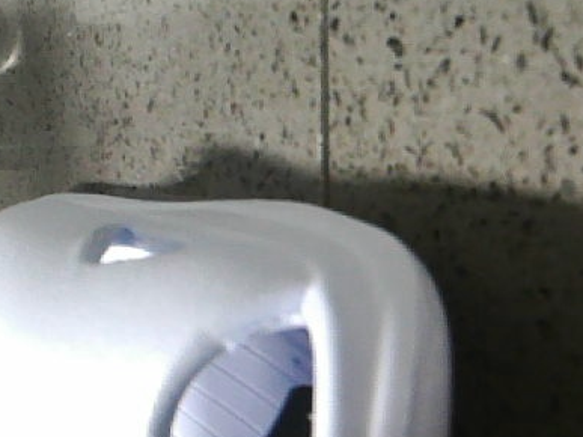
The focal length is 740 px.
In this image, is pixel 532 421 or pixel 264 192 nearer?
pixel 532 421

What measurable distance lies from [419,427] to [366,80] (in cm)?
7.3

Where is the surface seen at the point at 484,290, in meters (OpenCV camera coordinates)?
(0.032, 0.012, 0.121)

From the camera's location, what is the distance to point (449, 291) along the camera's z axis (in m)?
0.127

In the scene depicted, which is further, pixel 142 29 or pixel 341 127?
pixel 142 29

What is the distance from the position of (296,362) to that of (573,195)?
68 mm

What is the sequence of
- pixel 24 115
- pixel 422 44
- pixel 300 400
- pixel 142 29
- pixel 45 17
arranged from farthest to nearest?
pixel 24 115
pixel 45 17
pixel 142 29
pixel 422 44
pixel 300 400

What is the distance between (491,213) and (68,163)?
18.3 centimetres

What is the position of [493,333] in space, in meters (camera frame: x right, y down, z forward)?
(0.033, 0.019, 0.120)

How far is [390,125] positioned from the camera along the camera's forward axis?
135 millimetres

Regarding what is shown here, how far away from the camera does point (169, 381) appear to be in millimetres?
120

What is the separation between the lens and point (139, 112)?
216 mm

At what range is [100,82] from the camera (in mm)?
236

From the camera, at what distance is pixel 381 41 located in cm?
13.5

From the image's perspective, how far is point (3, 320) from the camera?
0.162 meters

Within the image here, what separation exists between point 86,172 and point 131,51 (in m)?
0.054

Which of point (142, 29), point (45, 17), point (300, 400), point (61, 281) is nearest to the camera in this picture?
point (300, 400)

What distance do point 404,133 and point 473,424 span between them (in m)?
0.053

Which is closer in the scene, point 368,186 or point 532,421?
point 532,421

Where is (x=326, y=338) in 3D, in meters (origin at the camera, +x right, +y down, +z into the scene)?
(0.004, 0.015, 0.094)

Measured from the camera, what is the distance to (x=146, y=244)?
0.146 m

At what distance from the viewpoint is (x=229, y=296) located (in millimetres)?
113

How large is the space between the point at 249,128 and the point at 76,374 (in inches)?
2.59
